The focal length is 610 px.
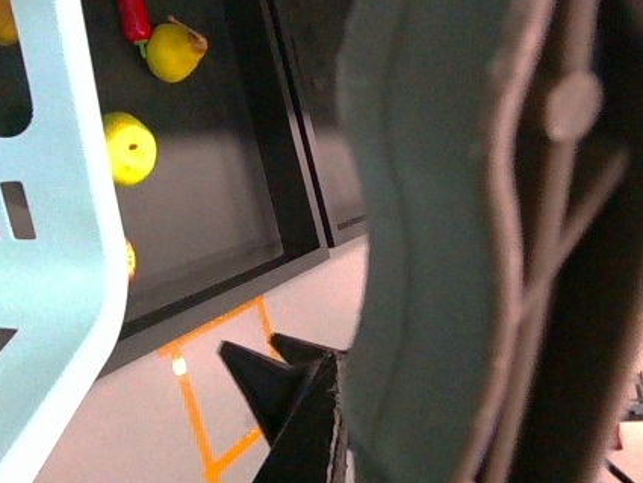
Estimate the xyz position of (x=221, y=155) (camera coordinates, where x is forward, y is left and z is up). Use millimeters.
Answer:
(862, 143, 123)

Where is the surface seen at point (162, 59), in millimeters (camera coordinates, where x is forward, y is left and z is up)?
(737, 195, 222)

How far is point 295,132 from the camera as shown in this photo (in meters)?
0.949

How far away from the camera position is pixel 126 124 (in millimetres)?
622

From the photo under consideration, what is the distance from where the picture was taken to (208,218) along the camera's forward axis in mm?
812

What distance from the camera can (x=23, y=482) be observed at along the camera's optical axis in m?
0.173

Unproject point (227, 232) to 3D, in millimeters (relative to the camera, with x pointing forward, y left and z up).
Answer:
(844, 131, 13)

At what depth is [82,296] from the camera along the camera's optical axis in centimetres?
22.7

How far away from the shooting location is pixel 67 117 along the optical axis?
0.669 feet

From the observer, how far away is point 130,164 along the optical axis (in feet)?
2.040

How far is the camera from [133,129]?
0.626 m

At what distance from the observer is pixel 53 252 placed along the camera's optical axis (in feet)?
0.756
